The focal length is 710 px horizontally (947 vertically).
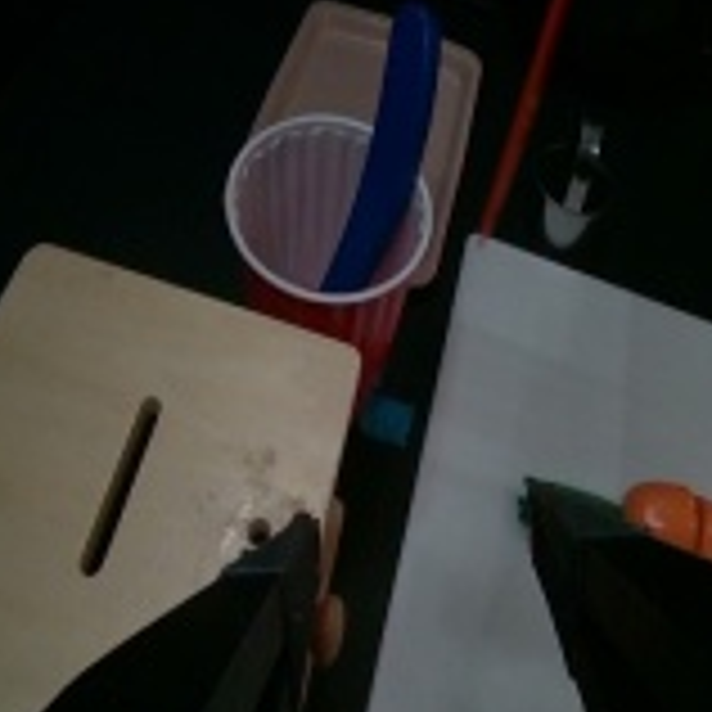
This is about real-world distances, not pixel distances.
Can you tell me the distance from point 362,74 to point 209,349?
326mm

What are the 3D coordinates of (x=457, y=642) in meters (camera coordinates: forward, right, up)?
(0.353, 0.052, -0.110)

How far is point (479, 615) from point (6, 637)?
221 mm

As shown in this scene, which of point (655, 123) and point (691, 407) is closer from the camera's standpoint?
point (691, 407)

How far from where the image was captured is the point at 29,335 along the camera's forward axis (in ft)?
0.95

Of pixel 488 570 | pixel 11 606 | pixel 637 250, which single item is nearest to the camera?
pixel 11 606

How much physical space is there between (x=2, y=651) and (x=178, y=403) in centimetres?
8.9

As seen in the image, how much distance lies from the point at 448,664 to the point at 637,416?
0.585ft

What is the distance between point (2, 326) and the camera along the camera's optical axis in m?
0.29

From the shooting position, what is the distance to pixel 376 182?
35.1 cm

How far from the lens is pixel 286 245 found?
0.40 metres

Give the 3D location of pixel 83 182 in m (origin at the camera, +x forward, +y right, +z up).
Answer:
(0.497, -0.182, 0.087)

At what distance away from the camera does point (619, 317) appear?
469 mm

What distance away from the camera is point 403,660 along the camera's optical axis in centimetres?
34.6

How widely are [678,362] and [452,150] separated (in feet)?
0.66

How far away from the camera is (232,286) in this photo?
0.46m

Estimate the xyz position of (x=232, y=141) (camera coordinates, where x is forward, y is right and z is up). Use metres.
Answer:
(0.530, -0.089, 0.116)

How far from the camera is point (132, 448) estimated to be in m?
0.28

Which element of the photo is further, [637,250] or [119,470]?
[637,250]

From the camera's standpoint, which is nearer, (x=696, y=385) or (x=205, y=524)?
(x=205, y=524)

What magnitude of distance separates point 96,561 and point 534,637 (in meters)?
0.22

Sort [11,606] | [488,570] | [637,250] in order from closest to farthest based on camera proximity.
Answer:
[11,606]
[488,570]
[637,250]

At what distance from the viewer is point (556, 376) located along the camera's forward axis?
441mm
